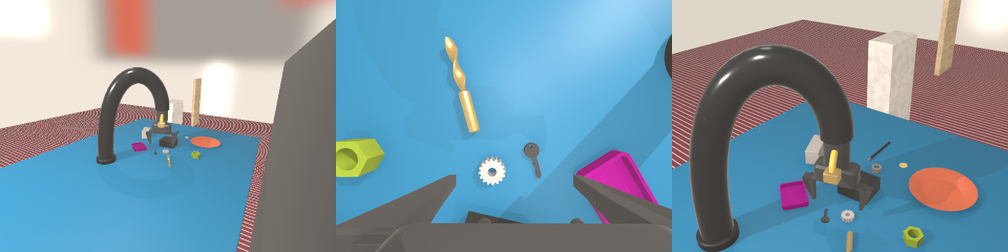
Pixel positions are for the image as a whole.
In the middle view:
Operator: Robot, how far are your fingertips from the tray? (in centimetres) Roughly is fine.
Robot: Roughly 14 cm.
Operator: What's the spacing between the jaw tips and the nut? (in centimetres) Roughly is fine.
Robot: Roughly 16 cm.
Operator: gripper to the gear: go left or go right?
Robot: Pretty sure it's left.
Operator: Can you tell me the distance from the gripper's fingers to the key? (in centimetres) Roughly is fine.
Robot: Estimated at 5 cm.
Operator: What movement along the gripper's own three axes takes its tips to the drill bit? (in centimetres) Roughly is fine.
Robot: Roughly 6 cm left, 10 cm up and 3 cm forward.
